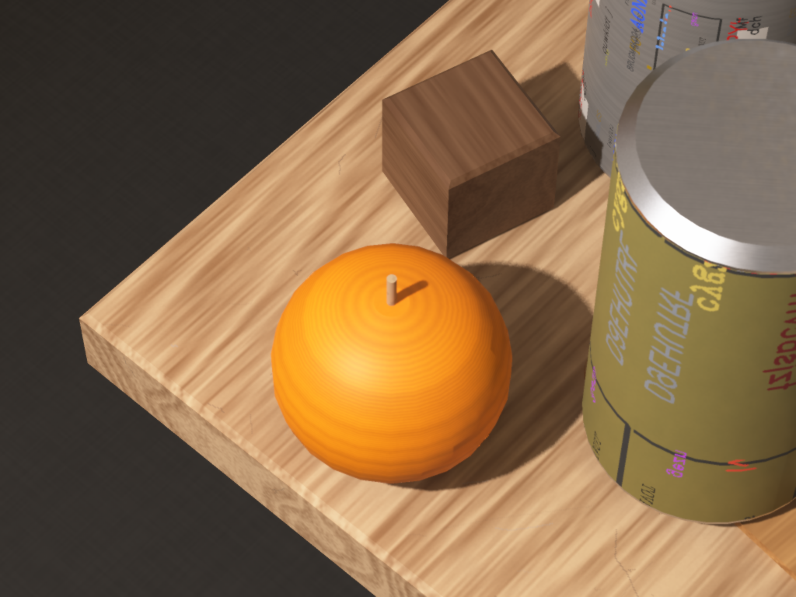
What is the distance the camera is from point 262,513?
5.008 feet

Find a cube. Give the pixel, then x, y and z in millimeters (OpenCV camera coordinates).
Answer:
[469,153], at (19, -39, 654)

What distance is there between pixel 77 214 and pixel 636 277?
1.133 meters

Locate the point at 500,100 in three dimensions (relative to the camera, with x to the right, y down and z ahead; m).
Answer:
(0.028, -0.054, 0.664)

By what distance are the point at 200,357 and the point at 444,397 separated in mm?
90

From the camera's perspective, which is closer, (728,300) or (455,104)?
(728,300)

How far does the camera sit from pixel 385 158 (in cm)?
68.6

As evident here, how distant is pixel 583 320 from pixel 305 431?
3.82 inches

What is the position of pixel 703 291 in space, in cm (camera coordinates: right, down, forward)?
(6.8, -0.1, 54.1)

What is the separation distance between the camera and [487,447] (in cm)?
64.4

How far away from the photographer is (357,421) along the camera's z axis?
59.9 centimetres

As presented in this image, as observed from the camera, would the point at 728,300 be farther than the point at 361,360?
No

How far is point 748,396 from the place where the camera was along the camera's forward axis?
0.572 meters

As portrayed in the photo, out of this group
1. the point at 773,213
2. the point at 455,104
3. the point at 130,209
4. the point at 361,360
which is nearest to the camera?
the point at 773,213

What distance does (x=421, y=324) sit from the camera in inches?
23.58

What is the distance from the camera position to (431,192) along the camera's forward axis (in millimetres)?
662

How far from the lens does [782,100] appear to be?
1.806ft

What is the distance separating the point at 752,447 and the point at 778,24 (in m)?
0.110
